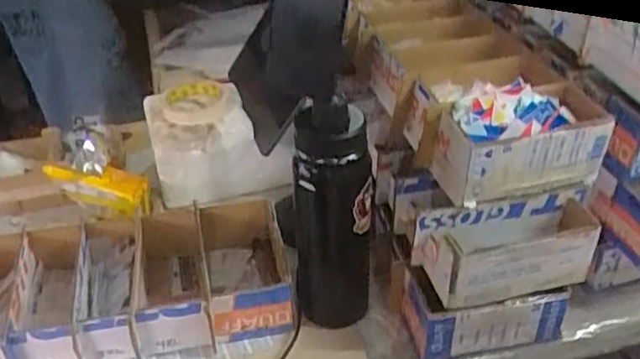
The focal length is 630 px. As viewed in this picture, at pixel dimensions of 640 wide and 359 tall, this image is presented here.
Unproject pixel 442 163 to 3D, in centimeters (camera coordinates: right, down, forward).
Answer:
(12.5, -1.7, 64.6)

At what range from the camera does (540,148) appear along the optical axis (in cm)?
59.7

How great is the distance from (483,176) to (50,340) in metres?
0.458

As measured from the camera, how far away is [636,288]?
0.746 m

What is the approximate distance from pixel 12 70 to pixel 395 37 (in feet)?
6.786

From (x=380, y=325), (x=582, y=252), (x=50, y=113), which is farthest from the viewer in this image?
(x=50, y=113)

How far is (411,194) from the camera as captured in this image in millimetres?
664

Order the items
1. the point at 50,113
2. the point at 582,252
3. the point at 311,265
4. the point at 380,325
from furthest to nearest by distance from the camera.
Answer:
the point at 50,113, the point at 311,265, the point at 380,325, the point at 582,252

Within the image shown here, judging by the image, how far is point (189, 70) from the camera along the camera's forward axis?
139.6 cm

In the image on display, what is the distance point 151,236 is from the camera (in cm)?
79.5

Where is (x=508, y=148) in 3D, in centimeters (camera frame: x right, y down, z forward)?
(17.4, -2.9, 58.4)

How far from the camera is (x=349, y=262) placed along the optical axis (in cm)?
75.6

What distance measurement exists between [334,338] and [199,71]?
2.584 ft

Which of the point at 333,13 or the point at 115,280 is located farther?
the point at 115,280

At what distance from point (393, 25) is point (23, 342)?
1.774 ft

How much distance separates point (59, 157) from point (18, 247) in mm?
248

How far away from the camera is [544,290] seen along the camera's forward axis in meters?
0.637

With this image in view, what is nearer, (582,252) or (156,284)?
(582,252)

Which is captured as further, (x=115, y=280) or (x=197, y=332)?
(x=115, y=280)

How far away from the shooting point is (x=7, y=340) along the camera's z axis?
0.631 meters

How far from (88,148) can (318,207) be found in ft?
1.327

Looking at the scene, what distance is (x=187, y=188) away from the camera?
94.1 cm

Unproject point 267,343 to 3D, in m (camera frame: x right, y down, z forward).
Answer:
(-0.058, 0.181, 0.696)
